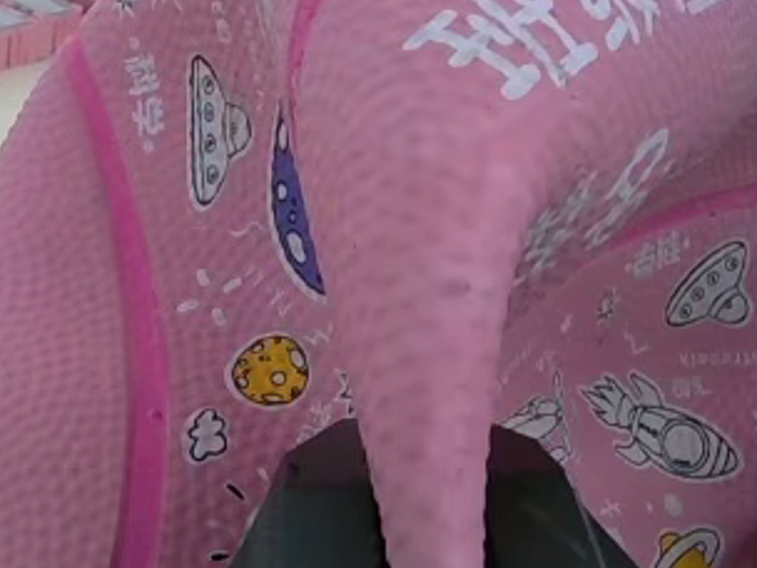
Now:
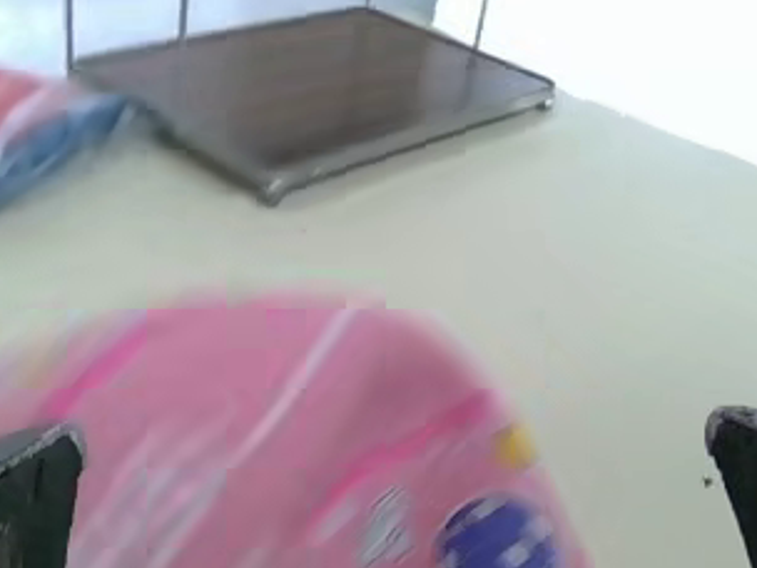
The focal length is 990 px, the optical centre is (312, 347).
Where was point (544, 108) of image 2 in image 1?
hidden
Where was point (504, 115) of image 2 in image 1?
hidden
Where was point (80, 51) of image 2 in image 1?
out of view
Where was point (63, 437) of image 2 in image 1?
on the gripper
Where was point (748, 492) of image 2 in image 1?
on the gripper
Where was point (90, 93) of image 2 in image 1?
out of view
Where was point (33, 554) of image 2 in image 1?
on the gripper
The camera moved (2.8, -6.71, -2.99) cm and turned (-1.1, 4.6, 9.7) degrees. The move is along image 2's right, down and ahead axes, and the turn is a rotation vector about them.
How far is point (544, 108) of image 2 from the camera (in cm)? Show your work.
Same point in image 1: hidden, so can't triangulate
Estimated depth: about 75.8 cm
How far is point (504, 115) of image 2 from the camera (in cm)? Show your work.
Same point in image 1: hidden, so can't triangulate
Estimated depth: about 72.5 cm
